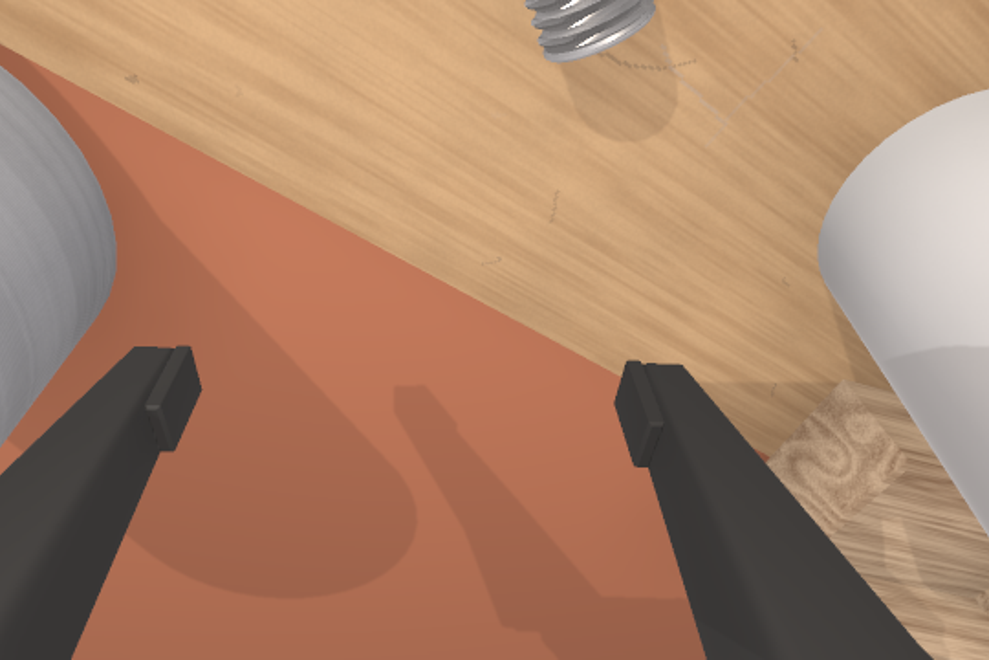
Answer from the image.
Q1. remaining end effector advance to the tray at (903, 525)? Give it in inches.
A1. 2.0 inches

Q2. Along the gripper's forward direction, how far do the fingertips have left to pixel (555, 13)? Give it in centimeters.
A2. 3.4 centimeters

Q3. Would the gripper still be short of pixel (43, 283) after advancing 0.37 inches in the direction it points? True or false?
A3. true

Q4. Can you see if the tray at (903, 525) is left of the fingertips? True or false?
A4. false

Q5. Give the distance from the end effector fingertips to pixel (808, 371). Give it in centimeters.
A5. 12.9 centimeters

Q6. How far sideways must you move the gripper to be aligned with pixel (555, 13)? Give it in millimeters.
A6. right by 23 millimeters

